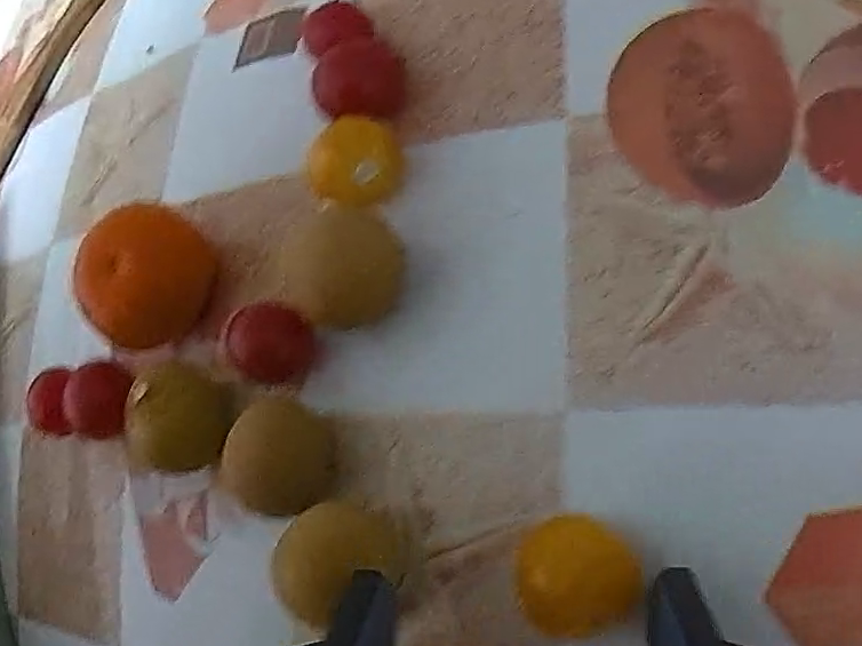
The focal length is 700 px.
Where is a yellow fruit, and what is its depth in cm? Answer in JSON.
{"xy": [576, 571], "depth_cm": 11.6}
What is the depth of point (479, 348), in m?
0.146
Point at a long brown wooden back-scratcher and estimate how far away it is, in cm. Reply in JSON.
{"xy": [10, 121], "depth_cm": 23.2}
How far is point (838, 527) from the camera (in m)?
0.117
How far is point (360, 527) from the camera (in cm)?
13.2
